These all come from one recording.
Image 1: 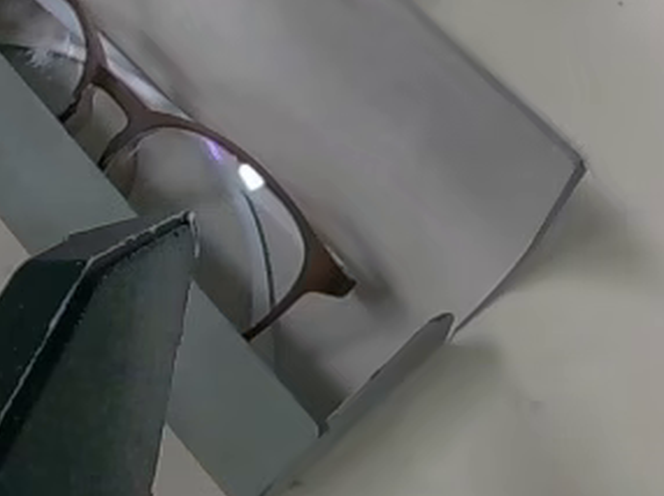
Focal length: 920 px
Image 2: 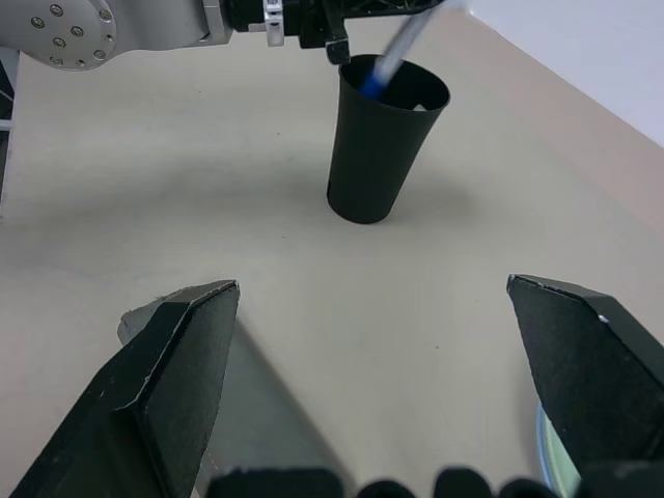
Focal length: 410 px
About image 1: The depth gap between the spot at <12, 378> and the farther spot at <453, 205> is 15.8 cm.
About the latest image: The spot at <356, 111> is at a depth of 28.2 cm.
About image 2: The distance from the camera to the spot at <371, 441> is 22.9 cm.
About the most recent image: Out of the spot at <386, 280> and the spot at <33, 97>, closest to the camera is the spot at <386, 280>.
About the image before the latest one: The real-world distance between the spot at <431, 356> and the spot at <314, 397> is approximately 2.9 cm.
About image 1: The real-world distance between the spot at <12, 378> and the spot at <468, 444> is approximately 15.0 cm.
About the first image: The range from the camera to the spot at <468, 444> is 20.6 cm.
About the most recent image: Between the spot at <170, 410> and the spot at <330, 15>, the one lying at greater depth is the spot at <330, 15>.
